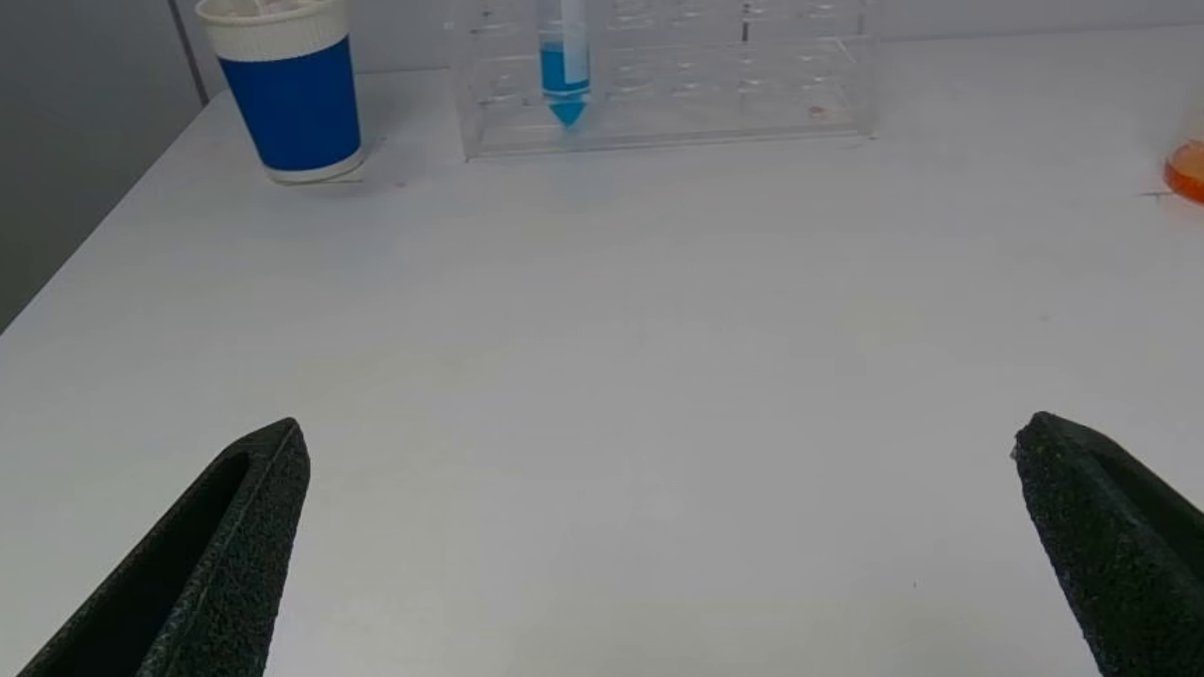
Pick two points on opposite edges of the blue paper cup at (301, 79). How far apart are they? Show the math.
Actual span: about 6.6 cm
Edges: (233, 94), (353, 69)
Span in pixels = sqrt((353 - 233)^2 + (94 - 69)^2) = 123 px
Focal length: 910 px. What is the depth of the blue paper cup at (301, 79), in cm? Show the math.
Distance = focal length * actual span / span in pixels = 910 * 6.6 / 123 = 48.8 cm
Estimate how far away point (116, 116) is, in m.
0.748
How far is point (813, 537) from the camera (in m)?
0.288
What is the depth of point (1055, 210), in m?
0.437
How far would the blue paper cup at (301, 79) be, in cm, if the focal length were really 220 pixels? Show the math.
Distance = focal length * actual span / span in pixels = 220 * 6.6 / 123 = 11.8 cm
